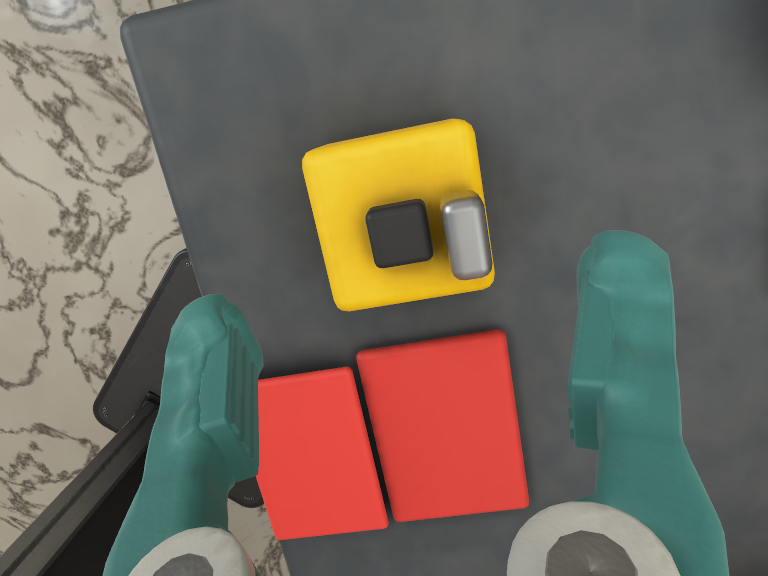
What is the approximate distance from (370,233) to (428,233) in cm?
2.8

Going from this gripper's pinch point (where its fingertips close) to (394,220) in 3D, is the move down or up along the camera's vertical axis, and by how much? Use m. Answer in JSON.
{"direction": "up", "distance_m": 0.036}

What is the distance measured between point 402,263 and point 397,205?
29mm

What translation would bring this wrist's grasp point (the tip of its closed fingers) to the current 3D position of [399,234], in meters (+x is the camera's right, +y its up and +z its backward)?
(0.002, 0.029, -0.139)

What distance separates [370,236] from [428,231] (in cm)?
2.8

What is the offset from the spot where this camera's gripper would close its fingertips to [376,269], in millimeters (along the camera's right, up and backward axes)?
(-9, 13, -165)

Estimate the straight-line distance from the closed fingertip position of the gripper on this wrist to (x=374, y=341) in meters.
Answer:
0.246

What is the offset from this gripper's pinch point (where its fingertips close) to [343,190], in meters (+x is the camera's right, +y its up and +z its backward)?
(-0.026, 0.053, -0.153)

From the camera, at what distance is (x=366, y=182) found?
0.897 ft

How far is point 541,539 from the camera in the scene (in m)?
0.063

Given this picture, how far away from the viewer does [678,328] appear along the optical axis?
348 mm

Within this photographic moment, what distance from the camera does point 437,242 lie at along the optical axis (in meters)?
0.281

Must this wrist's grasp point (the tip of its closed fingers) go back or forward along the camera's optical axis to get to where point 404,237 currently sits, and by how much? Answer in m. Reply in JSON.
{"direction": "forward", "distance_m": 0.140}

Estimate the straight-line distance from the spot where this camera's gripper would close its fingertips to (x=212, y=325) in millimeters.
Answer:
43

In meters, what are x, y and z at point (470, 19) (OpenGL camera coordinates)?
(0.048, 0.150, -0.301)

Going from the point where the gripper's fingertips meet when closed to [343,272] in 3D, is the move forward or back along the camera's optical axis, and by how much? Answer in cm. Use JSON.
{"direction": "forward", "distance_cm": 16.6}

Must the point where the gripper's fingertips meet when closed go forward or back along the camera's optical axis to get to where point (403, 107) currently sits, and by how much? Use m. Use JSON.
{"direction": "forward", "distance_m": 0.195}

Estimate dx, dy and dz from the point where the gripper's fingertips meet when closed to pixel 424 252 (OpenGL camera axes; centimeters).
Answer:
(1.5, 2.1, -14.1)

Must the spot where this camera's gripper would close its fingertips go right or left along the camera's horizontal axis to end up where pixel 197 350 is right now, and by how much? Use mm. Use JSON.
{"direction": "left", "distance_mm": 44}

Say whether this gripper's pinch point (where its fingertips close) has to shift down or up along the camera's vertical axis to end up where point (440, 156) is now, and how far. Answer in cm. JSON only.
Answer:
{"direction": "up", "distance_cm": 6.8}
